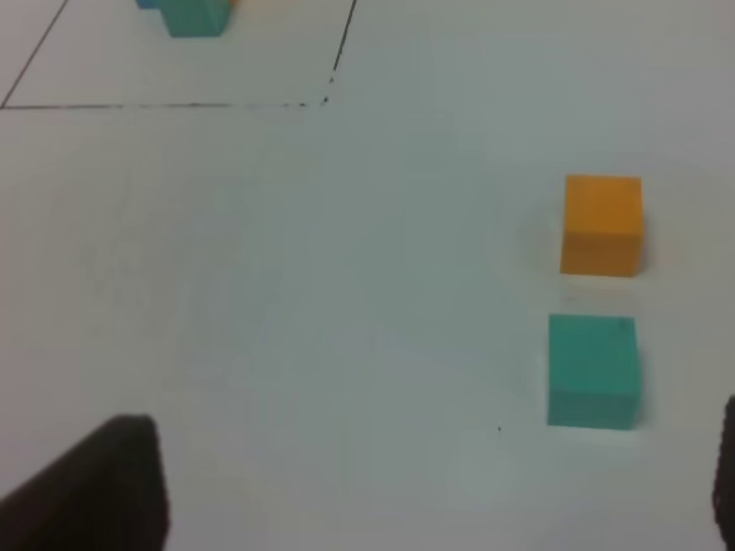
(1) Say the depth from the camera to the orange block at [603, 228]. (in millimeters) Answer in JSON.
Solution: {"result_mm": 406}
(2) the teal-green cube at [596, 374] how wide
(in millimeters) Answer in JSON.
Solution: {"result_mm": 41}
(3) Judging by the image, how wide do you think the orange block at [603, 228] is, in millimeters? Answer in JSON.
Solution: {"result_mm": 40}
